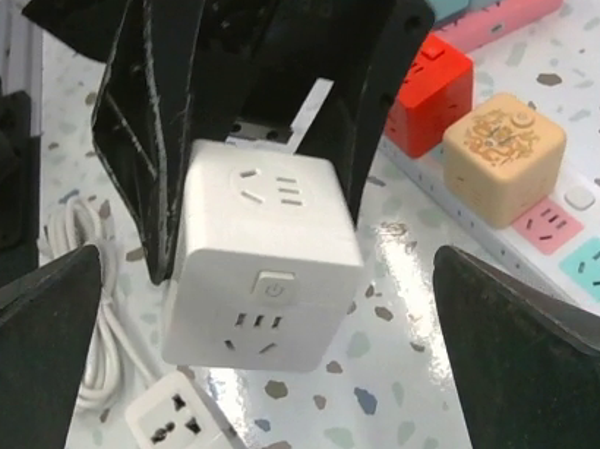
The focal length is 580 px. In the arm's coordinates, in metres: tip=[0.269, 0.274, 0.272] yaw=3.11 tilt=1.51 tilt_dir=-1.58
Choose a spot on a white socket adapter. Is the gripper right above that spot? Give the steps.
White socket adapter: pixel (267, 278)
Going straight down, the gripper lands at: (305, 342)
Offset right in the image ≈ -0.006 m
Offset up in the image ≈ 0.008 m
Image right, in the arm's axes = (cos(yaw), sin(yaw)) = (cos(3.11), sin(3.11)) = (-1.000, 0.032)
Image up, in the arm's axes = (-sin(yaw), cos(yaw)) = (-0.032, -1.000)
Move = offset right * image right + offset up * image up = -0.006 * (-1.000, 0.032) + 0.008 * (-0.032, -1.000) = (0.006, -0.008) m
Goal = tip + move = (0.269, 0.274) + (0.006, -0.008) = (0.275, 0.266) m
Length of the move = sqrt(0.006^2 + (-0.008)^2) = 0.010 m
Lined up (within 0.02 m)? 0.010 < 0.02, so yes
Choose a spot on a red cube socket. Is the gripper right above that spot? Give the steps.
Red cube socket: pixel (436, 94)
Going straight down, the gripper lands at: (305, 342)
Offset right in the image ≈ 0.076 m
Offset up in the image ≈ 0.208 m
Image right, in the arm's axes = (cos(yaw), sin(yaw)) = (cos(3.11), sin(3.11)) = (-1.000, 0.032)
Image up, in the arm's axes = (-sin(yaw), cos(yaw)) = (-0.032, -1.000)
Move = offset right * image right + offset up * image up = 0.076 * (-1.000, 0.032) + 0.208 * (-0.032, -1.000) = (-0.083, -0.206) m
Goal = tip + move = (0.269, 0.274) + (-0.083, -0.206) = (0.186, 0.068) m
Length of the move = sqrt((-0.083)^2 + (-0.206)^2) = 0.222 m
Lined up (within 0.02 m)? 0.222 >= 0.02, so no
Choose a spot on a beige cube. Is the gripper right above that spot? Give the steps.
Beige cube: pixel (504, 149)
Going straight down, the gripper lands at: (305, 342)
Offset right in the image ≈ 0.107 m
Offset up in the image ≈ 0.152 m
Image right, in the arm's axes = (cos(yaw), sin(yaw)) = (cos(3.11), sin(3.11)) = (-1.000, 0.032)
Image up, in the arm's axes = (-sin(yaw), cos(yaw)) = (-0.032, -1.000)
Move = offset right * image right + offset up * image up = 0.107 * (-1.000, 0.032) + 0.152 * (-0.032, -1.000) = (-0.112, -0.149) m
Goal = tip + move = (0.269, 0.274) + (-0.112, -0.149) = (0.157, 0.125) m
Length of the move = sqrt((-0.112)^2 + (-0.149)^2) = 0.186 m
Lined up (within 0.02 m)? 0.186 >= 0.02, so no
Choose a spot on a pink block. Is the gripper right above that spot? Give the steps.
Pink block: pixel (527, 6)
Going straight down, the gripper lands at: (305, 342)
Offset right in the image ≈ 0.176 m
Offset up in the image ≈ 0.349 m
Image right, in the arm's axes = (cos(yaw), sin(yaw)) = (cos(3.11), sin(3.11)) = (-1.000, 0.032)
Image up, in the arm's axes = (-sin(yaw), cos(yaw)) = (-0.032, -1.000)
Move = offset right * image right + offset up * image up = 0.176 * (-1.000, 0.032) + 0.349 * (-0.032, -1.000) = (-0.187, -0.343) m
Goal = tip + move = (0.269, 0.274) + (-0.187, -0.343) = (0.082, -0.069) m
Length of the move = sqrt((-0.187)^2 + (-0.343)^2) = 0.391 m
Lined up (within 0.02 m)? 0.391 >= 0.02, so no
